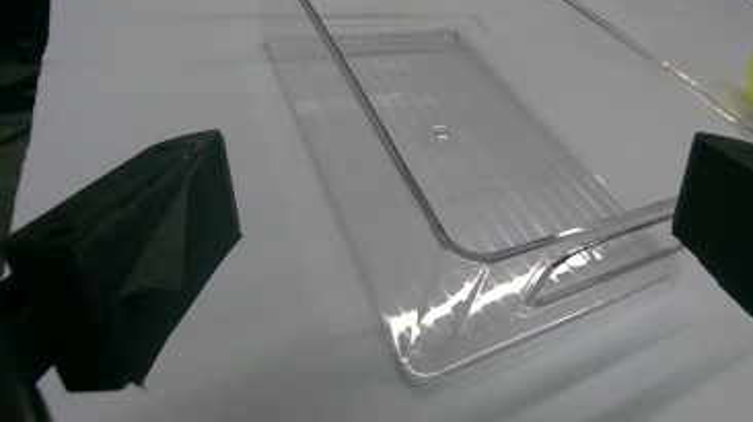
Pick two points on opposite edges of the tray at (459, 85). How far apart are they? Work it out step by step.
Physical size ≈ 17.1 cm
Opposite edges: (317, 168), (629, 39)
Size in pixels = √((629 - 317)² + (168 - 39)²) = 338 px
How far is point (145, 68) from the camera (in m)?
0.25
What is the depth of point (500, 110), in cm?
29.3
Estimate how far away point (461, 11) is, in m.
0.34
